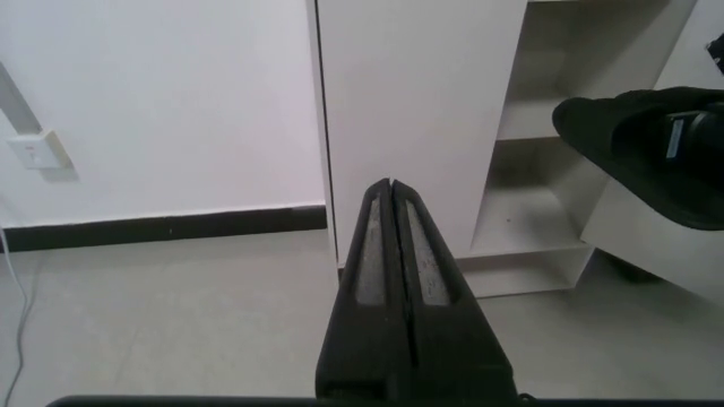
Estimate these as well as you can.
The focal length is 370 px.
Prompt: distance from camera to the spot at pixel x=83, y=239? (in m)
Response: 0.938 m.

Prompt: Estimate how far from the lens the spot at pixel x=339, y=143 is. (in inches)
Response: About 21.8 in.

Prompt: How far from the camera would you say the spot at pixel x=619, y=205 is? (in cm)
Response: The camera is 67.8 cm from the spot at pixel x=619, y=205.

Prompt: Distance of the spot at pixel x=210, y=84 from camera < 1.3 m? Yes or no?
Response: yes

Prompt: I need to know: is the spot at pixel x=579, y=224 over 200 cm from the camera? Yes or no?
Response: no

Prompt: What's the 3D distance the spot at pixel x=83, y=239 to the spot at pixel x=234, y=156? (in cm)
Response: Looks like 46.9 cm.

